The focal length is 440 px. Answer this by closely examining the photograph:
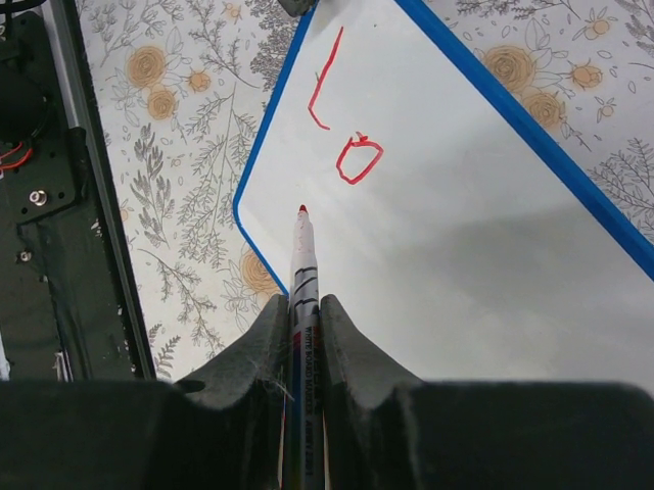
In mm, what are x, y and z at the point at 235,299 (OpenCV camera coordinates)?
(-74, 44, 353)

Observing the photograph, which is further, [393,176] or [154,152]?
[154,152]

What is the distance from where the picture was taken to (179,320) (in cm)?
35.8

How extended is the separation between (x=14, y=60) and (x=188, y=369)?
0.338 meters

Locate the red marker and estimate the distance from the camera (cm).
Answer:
(302,281), 14.9 cm

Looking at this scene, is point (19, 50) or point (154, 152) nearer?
point (154, 152)

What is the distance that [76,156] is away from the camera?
39.1 cm

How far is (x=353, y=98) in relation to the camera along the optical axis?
0.654 ft

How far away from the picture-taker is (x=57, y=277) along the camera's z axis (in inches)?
14.91

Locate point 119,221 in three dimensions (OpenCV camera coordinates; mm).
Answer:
(-184, -21, 382)

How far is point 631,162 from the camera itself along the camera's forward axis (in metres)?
0.317

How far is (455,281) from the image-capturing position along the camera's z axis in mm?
203

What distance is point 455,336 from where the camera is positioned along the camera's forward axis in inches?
8.55

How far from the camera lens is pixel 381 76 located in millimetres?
184

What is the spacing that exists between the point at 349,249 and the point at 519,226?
0.324 feet

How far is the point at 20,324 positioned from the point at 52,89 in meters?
0.218

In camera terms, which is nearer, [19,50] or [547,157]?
[547,157]

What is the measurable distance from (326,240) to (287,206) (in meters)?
0.035
